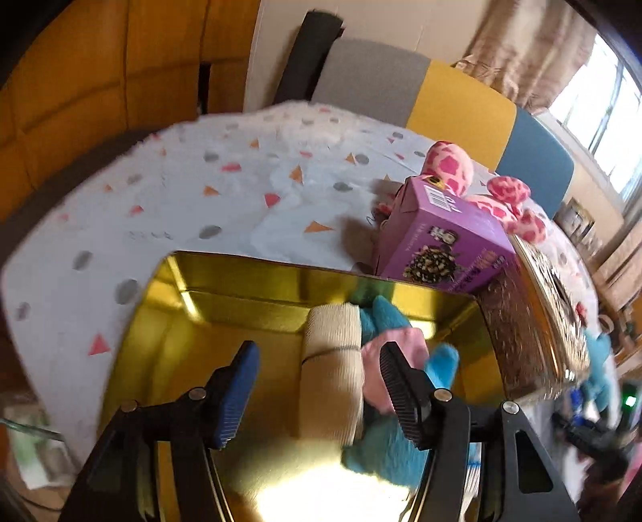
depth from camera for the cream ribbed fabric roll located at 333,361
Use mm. 157 millimeters
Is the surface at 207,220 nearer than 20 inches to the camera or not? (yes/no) yes
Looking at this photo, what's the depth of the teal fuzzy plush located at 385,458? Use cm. 10.8 centimeters
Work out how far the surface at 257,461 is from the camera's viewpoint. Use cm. 13.5 centimeters
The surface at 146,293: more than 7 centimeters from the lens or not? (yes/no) yes
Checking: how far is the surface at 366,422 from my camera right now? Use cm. 14.1 centimeters
